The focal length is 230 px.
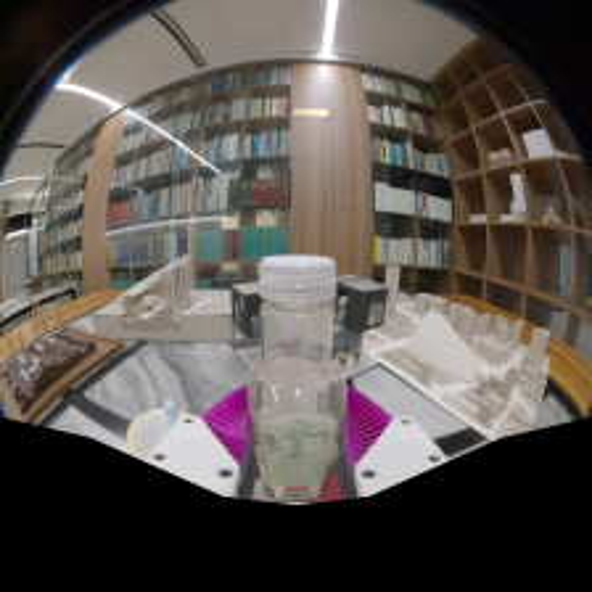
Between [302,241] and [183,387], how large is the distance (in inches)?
67.77

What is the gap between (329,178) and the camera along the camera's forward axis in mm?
1860

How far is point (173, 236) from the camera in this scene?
2.063m

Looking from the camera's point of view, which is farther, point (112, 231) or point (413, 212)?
point (112, 231)

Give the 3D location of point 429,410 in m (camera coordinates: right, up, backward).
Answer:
(0.254, -0.221, -0.345)

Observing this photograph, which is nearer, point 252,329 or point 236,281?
point 252,329

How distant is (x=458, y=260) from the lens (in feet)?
6.423

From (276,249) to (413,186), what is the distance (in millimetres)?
1805

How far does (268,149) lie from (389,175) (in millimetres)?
1370

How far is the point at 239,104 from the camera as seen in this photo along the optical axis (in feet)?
5.593

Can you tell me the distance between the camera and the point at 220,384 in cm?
45.0

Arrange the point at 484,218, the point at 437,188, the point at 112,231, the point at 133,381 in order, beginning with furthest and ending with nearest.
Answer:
the point at 437,188, the point at 112,231, the point at 484,218, the point at 133,381

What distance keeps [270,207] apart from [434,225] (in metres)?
1.868

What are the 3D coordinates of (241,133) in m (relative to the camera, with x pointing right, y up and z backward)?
(-0.531, 1.579, -1.799)

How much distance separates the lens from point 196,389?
1.385ft

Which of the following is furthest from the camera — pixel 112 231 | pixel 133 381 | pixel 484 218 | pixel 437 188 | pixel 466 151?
pixel 437 188

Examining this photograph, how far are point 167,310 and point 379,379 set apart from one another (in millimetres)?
622

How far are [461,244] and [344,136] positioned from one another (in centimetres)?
160.8

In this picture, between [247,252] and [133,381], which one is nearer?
[133,381]

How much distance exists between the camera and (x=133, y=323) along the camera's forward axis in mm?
601

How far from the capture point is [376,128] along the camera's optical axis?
1.799m

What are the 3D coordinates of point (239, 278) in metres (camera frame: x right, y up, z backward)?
(-0.561, 0.162, -2.224)

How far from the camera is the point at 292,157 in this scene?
72.19 inches
